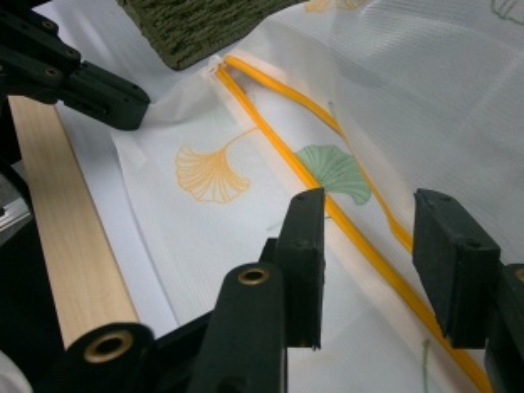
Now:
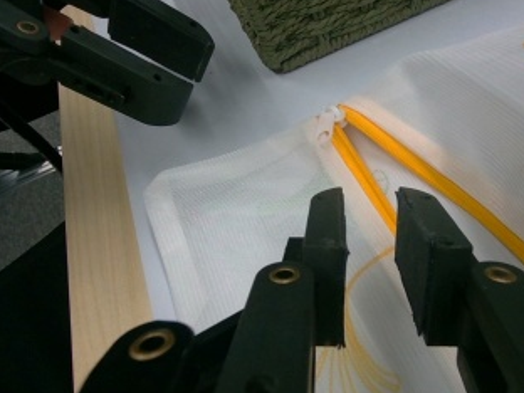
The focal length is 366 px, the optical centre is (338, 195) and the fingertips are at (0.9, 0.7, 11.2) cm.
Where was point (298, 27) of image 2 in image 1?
[184, 37]
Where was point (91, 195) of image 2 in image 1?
[54, 188]
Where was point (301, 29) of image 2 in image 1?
[186, 38]
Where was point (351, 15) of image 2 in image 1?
[220, 26]
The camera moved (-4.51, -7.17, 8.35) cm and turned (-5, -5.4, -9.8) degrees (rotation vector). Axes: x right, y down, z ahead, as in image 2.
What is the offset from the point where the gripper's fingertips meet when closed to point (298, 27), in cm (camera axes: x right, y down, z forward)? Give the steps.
Match in image 1: (184, 37)
Lens distortion: small
With the camera's turn undone = (184, 37) rotated by (5, 5.4, 9.8) degrees = (249, -18)
Shift in x = 249 - 298 = -49 px
Pixels from centre = 249 - 338 = -89 px
Depth = (focal length * move right - pixels from centre * move ahead) / shift = (366 * (-4.51) - (-89) * 8.35) / (-49) = (-1650.66 - (-743.15)) / (-49) = -907.51 / (-49) = 18.5 cm
Right of the camera = (x - centre x) * depth / focal length = (298 - 338) * 18.5 / 366 = -2.0 cm
Down from the camera = (y - centre y) * depth / focal length = (27 - 195) * 18.5 / 366 = -8.5 cm
Offset = (right, down, depth) - fingertips = (-2.0, -8.5, 18.5) - (0.9, 0.7, 11.2) = (-2.9, -9.2, 7.3) cm
Between the fingers? no
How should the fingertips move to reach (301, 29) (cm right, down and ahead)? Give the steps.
Match in image 1: (186, 38)
Lens distortion: small
With the camera's turn undone = (186, 38) rotated by (5, 5.4, 9.8) degrees = (251, -17)
Shift in x = 251 - 301 = -50 px
Pixels from centre = 251 - 338 = -87 px
Depth = (focal length * move right - pixels from centre * move ahead) / shift = (366 * (-4.51) - (-87) * 8.35) / (-50) = (-1650.66 - (-726.45)) / (-50) = -924.21 / (-50) = 18.5 cm
Right of the camera = (x - centre x) * depth / focal length = (301 - 338) * 18.5 / 366 = -1.9 cm
Down from the camera = (y - centre y) * depth / focal length = (29 - 195) * 18.5 / 366 = -8.4 cm
Offset = (right, down, depth) - fingertips = (-1.9, -8.4, 18.5) - (0.9, 0.7, 11.2) = (-2.8, -9.1, 7.3) cm
Between the fingers? no
